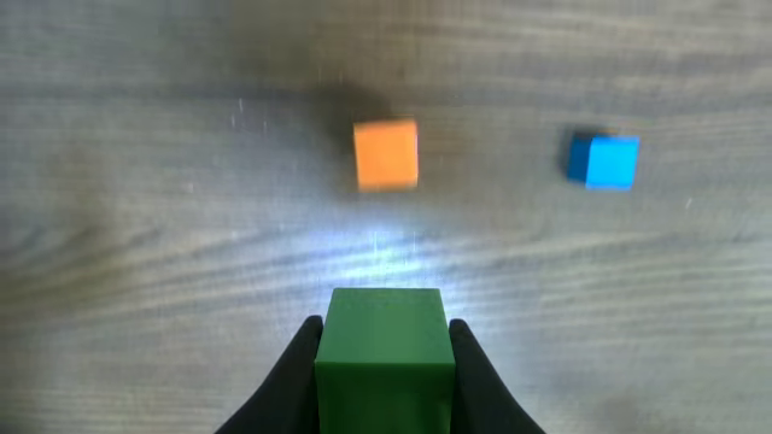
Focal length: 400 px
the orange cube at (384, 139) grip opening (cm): 2.9
